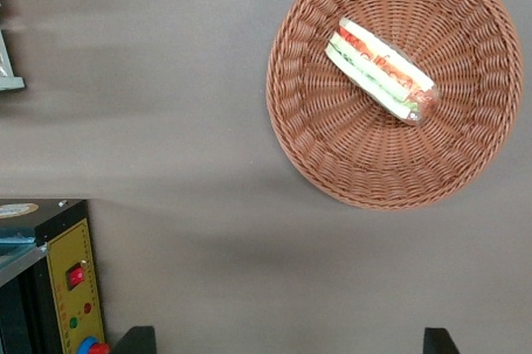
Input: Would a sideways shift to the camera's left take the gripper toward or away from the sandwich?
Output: Away from
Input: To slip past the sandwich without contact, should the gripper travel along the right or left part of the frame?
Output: Left
